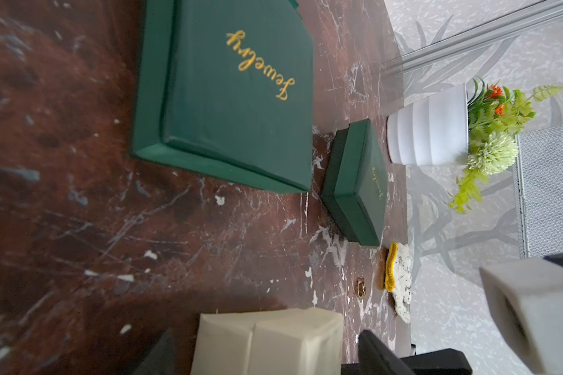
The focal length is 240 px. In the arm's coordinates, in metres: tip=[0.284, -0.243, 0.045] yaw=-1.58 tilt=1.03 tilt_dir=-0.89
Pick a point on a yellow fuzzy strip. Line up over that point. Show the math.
Yellow fuzzy strip: at (390, 281)
Spot straight below the gripper: (265, 343)
Offset right in the picture ≈ 0.364 m
Offset up in the picture ≈ -0.030 m, after correcting for the viewing angle (in raw pixels, the point is above the landing spot)
Picture right, in the arm's axes = (cos(yaw), sin(yaw)) = (cos(-1.58), sin(-1.58)) = (-0.009, -1.000)
Picture up, in the arm's axes = (-sin(yaw), cos(yaw)) = (1.000, -0.009)
Move = offset right * picture right + offset up * picture up = 0.364 * (-0.009, -1.000) + (-0.030) * (1.000, -0.009) = (-0.033, -0.364) m
Goal = tip + move = (0.284, -0.243) + (-0.033, -0.364) = (0.251, -0.607) m
Distance to move = sqrt((-0.033)^2 + (-0.364)^2) = 0.365 m
Lined up before moving (within 0.02 m)? 0.365 >= 0.02, so no
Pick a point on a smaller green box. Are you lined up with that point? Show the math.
Smaller green box: at (357, 178)
Spot straight below the gripper: (265, 343)
Offset right in the picture ≈ 0.118 m
Offset up in the picture ≈ 0.084 m
Picture right, in the arm's axes = (cos(yaw), sin(yaw)) = (cos(-1.58), sin(-1.58)) = (-0.009, -1.000)
Picture up, in the arm's axes = (-sin(yaw), cos(yaw)) = (1.000, -0.009)
Move = offset right * picture right + offset up * picture up = 0.118 * (-0.009, -1.000) + 0.084 * (1.000, -0.009) = (0.083, -0.119) m
Goal = tip + move = (0.284, -0.243) + (0.083, -0.119) = (0.367, -0.362) m
Distance to move = sqrt(0.083^2 + (-0.119)^2) = 0.145 m
Lined up (within 0.02 m)? 0.145 >= 0.02, so no
